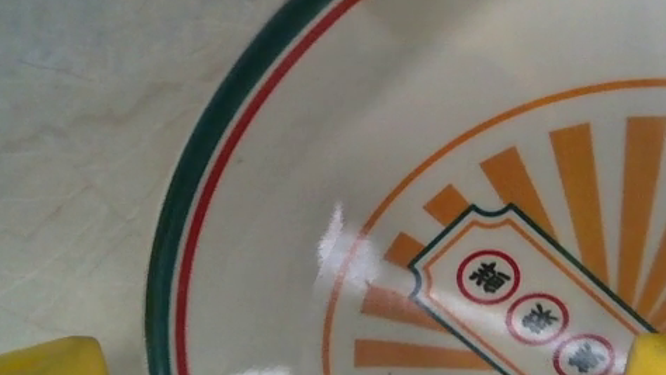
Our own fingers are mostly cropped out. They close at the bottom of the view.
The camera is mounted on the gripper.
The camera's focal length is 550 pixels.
Measure the gap from the fingertips to the round orange sunburst plate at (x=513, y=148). (in cm) Roughly is fine.
Answer:
4 centimetres
